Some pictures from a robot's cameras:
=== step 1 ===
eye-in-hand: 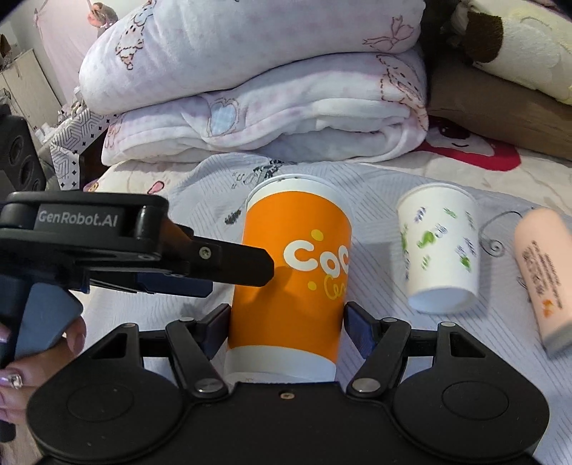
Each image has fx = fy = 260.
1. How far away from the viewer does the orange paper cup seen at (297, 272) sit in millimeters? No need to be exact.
about 125 millimeters
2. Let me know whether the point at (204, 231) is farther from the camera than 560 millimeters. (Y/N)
N
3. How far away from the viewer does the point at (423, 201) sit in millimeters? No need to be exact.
about 175 millimeters
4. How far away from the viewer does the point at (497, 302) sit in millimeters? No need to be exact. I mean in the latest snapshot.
about 165 millimeters
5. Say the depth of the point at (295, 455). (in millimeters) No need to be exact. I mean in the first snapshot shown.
about 38 millimeters
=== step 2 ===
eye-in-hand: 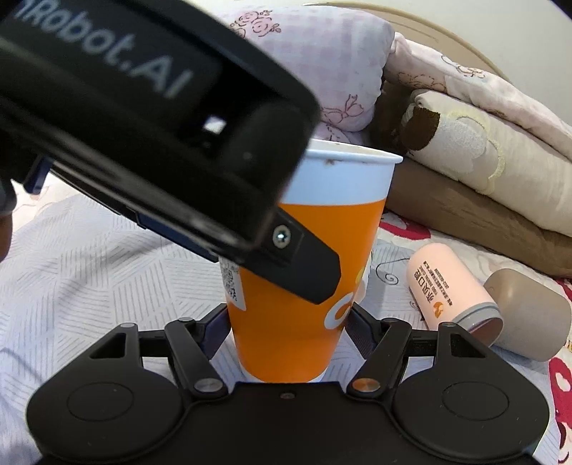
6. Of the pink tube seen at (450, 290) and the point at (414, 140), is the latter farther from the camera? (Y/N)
Y
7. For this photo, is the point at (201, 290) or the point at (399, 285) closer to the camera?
the point at (201, 290)
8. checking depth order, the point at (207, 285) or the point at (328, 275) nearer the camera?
the point at (328, 275)
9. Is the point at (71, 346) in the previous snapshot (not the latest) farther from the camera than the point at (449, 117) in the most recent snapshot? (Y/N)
N
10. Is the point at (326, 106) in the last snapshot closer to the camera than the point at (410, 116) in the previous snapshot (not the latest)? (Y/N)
N
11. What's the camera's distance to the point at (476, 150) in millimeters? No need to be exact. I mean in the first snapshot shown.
about 302 millimeters
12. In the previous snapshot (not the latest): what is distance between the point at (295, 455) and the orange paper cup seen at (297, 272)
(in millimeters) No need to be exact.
about 92 millimeters
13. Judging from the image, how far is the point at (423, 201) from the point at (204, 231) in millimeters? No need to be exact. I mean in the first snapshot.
about 236 millimeters
